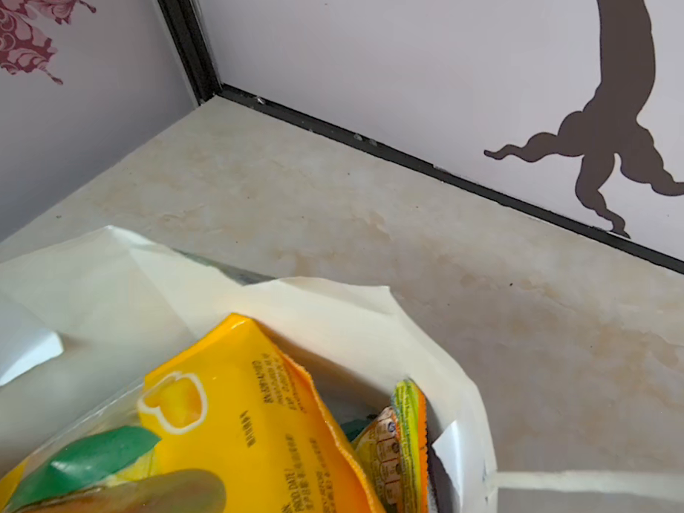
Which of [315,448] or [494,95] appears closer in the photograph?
[315,448]

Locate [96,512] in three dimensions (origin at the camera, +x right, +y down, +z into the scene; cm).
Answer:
(-8.2, 8.4, 19.1)

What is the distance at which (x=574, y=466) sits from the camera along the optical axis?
1.189 ft

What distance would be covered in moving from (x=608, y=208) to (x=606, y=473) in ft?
0.973

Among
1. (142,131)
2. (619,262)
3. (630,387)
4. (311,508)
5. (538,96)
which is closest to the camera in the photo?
(311,508)

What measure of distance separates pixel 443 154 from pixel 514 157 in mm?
100

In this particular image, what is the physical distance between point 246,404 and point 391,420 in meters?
0.057

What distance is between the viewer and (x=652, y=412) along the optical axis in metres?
0.377

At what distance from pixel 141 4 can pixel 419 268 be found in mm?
511

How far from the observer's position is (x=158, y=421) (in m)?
0.208

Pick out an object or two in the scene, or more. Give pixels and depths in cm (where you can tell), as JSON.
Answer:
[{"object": "yellow-orange mango packet", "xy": [238, 492], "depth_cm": 18.6}, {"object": "white cord handle", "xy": [609, 485]}]

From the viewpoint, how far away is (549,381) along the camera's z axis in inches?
16.33

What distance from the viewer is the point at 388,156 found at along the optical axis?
0.677 meters

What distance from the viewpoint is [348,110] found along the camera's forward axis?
0.708 meters

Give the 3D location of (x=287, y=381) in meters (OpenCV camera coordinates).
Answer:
(-0.020, 0.048, 0.211)

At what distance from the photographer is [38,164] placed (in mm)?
727

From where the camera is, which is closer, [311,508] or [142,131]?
[311,508]

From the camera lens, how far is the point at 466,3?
1.704ft
